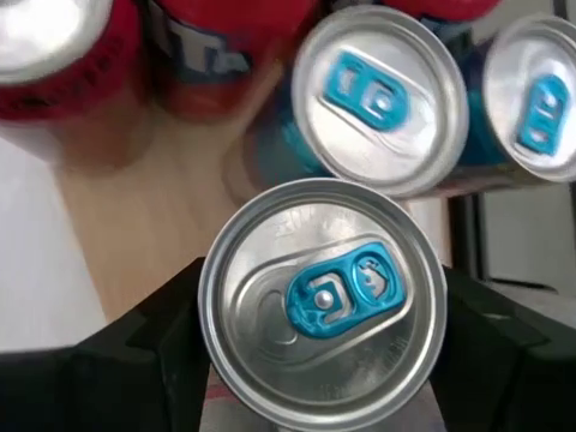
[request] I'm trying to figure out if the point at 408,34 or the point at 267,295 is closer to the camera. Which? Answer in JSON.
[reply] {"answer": "point at 267,295"}
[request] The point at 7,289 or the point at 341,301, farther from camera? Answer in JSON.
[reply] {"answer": "point at 7,289"}
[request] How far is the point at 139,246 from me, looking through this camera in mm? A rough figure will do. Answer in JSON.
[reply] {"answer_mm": 216}
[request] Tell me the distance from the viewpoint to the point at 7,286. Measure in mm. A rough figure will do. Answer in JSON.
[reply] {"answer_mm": 233}
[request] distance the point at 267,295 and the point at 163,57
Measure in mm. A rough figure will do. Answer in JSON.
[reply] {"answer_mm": 111}
